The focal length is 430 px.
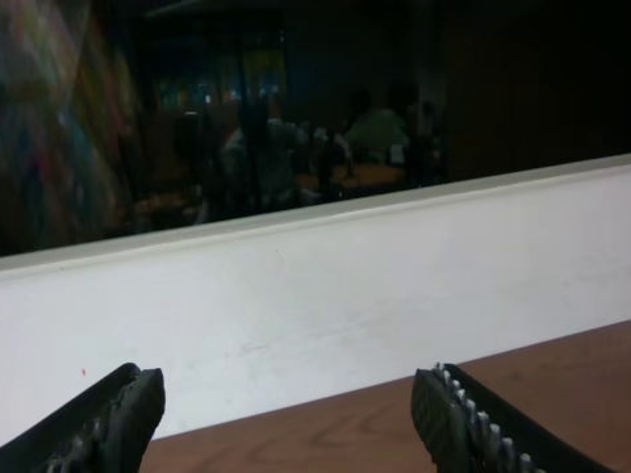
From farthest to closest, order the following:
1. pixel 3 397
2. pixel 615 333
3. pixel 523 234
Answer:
pixel 615 333 > pixel 523 234 > pixel 3 397

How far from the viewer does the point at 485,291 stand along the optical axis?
0.901 m

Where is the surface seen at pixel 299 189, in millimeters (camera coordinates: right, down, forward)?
(-31, -86, 784)

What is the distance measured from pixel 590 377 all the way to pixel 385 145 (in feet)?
1.985

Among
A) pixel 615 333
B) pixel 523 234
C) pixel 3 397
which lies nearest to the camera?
pixel 3 397

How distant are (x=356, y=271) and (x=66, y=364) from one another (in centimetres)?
53.9

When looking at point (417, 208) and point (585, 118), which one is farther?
point (585, 118)

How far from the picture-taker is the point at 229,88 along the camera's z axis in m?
0.706

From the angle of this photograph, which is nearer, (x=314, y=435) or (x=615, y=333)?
(x=314, y=435)

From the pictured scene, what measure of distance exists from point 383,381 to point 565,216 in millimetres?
510

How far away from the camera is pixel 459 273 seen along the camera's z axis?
2.861 feet

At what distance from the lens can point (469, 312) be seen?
904 millimetres

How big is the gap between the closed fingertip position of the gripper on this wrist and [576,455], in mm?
55

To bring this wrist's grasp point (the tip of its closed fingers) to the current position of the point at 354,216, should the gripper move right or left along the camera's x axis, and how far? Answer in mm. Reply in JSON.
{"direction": "right", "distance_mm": 76}

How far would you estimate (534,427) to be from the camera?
0.223ft

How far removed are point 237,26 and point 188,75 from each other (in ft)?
0.366

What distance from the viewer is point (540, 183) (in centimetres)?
87.4

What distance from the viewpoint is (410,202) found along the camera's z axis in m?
0.811

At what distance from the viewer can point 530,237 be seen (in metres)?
0.898

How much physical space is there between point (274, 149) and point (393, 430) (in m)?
0.540

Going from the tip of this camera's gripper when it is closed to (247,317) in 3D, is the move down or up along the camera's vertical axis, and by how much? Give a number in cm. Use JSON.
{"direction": "down", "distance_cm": 11.3}

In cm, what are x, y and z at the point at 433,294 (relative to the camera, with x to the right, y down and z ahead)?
(23.3, 11.7, 86.7)

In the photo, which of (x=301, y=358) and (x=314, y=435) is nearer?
(x=314, y=435)

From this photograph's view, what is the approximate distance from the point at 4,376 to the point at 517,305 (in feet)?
3.247

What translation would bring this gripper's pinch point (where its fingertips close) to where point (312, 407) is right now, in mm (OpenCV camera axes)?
(-1, 300, 736)

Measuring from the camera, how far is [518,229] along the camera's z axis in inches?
34.83

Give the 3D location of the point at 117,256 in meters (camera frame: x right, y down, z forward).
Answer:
(-0.329, 0.034, 0.690)
